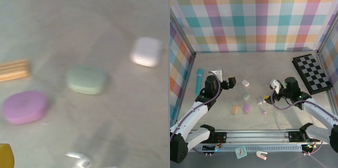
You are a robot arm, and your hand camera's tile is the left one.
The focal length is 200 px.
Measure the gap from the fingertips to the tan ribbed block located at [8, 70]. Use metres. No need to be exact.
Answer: 0.27 metres
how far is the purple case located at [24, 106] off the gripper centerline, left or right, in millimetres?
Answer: left: 119 millimetres
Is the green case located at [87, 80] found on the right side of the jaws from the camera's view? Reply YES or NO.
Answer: NO
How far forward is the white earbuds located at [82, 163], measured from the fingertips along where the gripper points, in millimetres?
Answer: 97 millimetres
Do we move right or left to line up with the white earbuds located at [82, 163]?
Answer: left
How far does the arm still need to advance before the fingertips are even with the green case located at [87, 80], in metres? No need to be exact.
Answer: 0.19 metres
